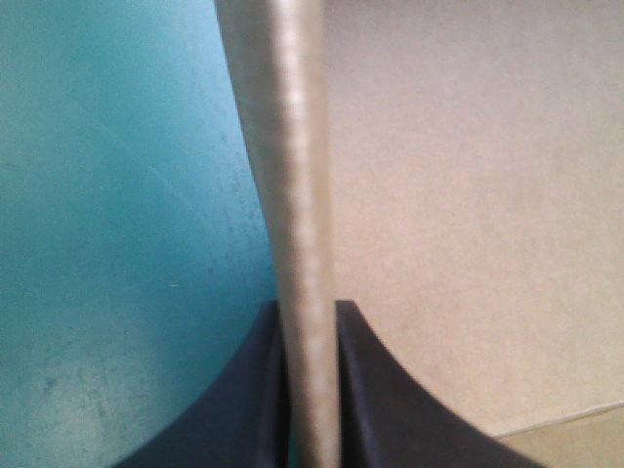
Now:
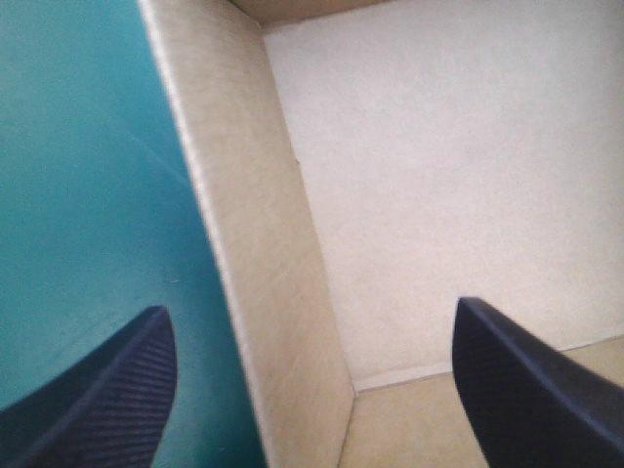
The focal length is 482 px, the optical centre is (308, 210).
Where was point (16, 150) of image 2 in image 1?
[31, 172]
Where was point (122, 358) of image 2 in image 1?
on the gripper
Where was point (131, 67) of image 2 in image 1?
[135, 108]
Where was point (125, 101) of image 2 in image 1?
[128, 134]
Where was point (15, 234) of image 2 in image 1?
[23, 242]
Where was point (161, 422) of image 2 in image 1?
on the gripper
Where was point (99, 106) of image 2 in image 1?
[106, 137]
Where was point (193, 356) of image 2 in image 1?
[173, 353]
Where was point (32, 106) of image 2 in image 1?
[49, 136]
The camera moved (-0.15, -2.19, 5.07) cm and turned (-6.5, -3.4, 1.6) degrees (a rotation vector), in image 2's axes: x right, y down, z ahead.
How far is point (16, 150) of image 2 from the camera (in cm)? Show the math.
Match in image 1: (31, 172)
Lens distortion: small
Without the rotation = (31, 172) rotated by (6.5, 3.4, -1.6) degrees = (63, 126)
Parallax in x = 63 - 16 = 47 px
Pixels from centre = 63 - 308 = -245 px
Depth = (focal length * move right - pixels from centre * move ahead) / parallax = (482 * (-0.15) - (-245) * 5.07) / 47 = (-72.3 - (-1242.15)) / 47 = 1169.85 / 47 = 24.9 cm
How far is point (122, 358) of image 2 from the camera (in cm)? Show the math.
Match in image 1: it moves with the camera, so can't triangulate
Estimated depth ≈ 9.2 cm
